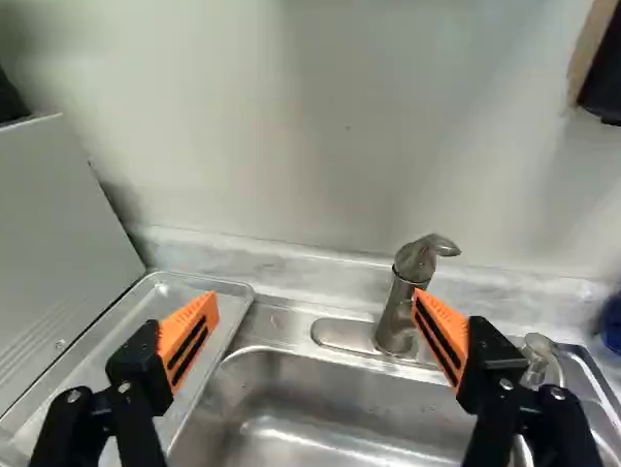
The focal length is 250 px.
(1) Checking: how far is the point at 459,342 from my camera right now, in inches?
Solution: Approximately 4.8 inches
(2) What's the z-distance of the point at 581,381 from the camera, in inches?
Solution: Approximately 13.2 inches
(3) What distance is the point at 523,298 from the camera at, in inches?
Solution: Approximately 15.3 inches
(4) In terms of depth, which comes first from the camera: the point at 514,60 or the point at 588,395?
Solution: The point at 514,60
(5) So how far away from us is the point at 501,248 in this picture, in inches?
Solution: Approximately 15.0 inches
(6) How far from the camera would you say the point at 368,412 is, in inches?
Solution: Approximately 16.1 inches
